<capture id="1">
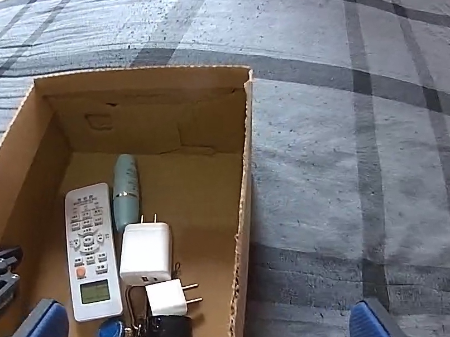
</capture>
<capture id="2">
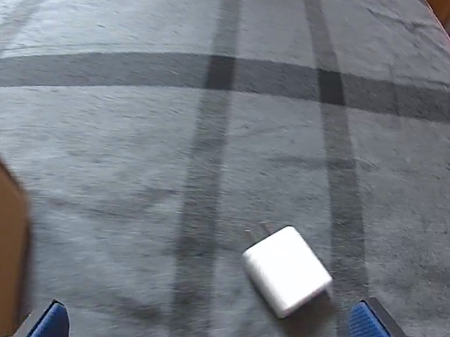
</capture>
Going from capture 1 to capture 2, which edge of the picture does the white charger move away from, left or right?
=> left
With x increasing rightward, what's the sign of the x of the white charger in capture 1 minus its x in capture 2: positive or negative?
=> negative
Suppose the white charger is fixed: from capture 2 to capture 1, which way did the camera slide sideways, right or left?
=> right
